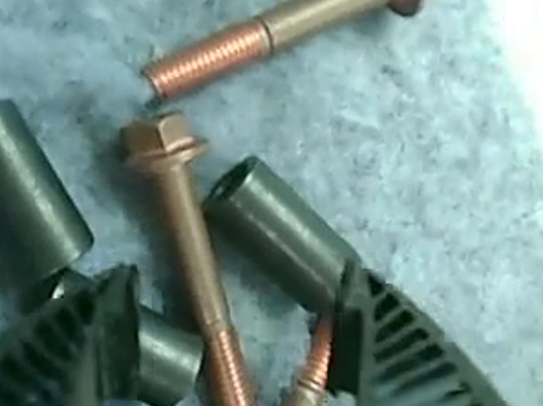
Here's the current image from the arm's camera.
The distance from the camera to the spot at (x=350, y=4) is seven inches.
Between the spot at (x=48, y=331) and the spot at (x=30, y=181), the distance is two inches.
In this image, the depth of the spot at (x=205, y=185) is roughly seven inches.
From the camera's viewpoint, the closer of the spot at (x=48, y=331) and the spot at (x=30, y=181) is the spot at (x=48, y=331).
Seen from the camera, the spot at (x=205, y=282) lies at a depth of seven inches.
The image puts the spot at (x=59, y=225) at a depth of six inches.
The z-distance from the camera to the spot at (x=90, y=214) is seven inches.
